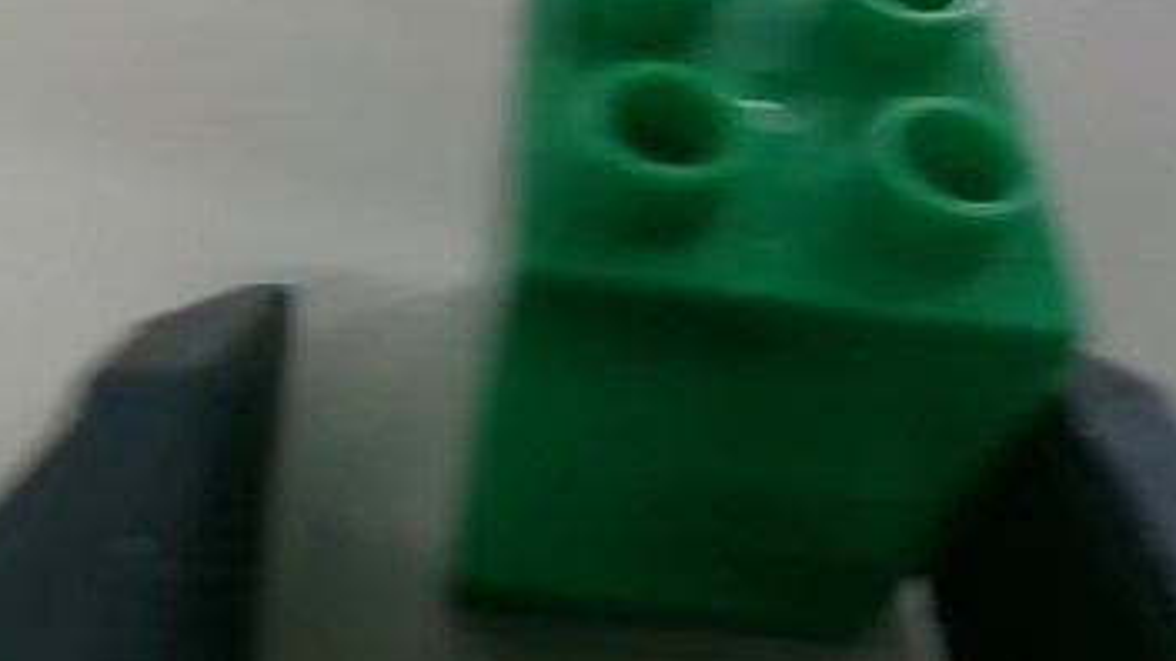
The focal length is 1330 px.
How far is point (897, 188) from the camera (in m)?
0.071
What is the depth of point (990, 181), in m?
0.075
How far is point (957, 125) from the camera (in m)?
0.075
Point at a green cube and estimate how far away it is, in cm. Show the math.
Location: (763, 288)
Edges: (511, 243), (1078, 312)
Apparent size = sqrt((1078 - 511)^2 + (312 - 243)^2) = 571 px
True size: about 3.1 cm
Depth = focal length * true size / apparent size = 1330 * 3.1 / 571 = 7.2 cm
